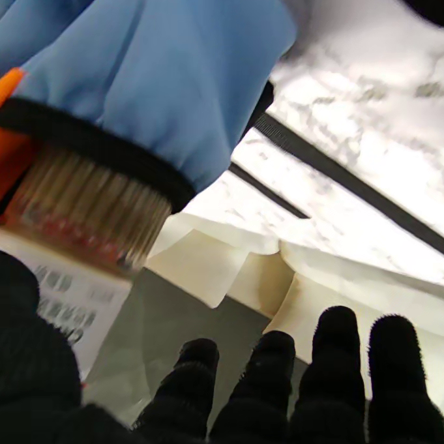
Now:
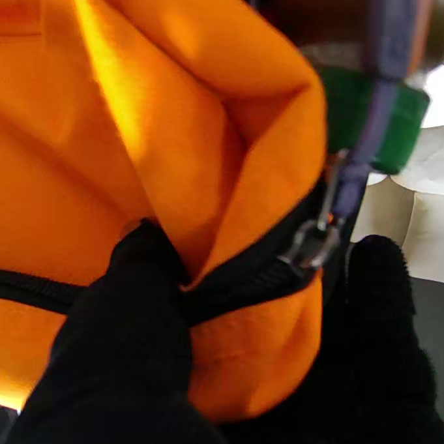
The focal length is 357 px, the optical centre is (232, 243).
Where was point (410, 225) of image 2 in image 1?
[285, 299]
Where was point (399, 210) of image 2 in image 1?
[281, 284]
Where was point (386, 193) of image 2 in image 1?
[275, 266]
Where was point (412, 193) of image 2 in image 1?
[294, 272]
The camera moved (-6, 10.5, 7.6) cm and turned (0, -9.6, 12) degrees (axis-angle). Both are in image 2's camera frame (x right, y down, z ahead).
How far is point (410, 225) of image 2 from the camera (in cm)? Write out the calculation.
Same point in image 1: (285, 299)
Lens distortion: small
Without the rotation = (285, 299) rotated by (0, 9.6, -12) degrees = (359, 282)
Shift in y = 282 - 225 = 57 px
Pixels from centre = 282 - 243 = 39 px
Depth = (focal length * move down - pixels from centre * move ahead) / shift = (357 * 10.5 - 39 * 7.6) / 57 = (3748.5 - 296.4) / 57 = 3452.1 / 57 = 60.6 cm
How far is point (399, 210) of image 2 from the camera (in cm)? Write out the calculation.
Same point in image 1: (281, 284)
Lens distortion: small
Without the rotation = (281, 284) rotated by (0, 9.6, -12) degrees = (351, 268)
Shift in y = 268 - 210 = 58 px
Pixels from centre = 268 - 243 = 25 px
Depth = (focal length * move down - pixels from centre * move ahead) / shift = (357 * 10.5 - 25 * 7.6) / 58 = (3748.5 - 190) / 58 = 3558.5 / 58 = 61.4 cm
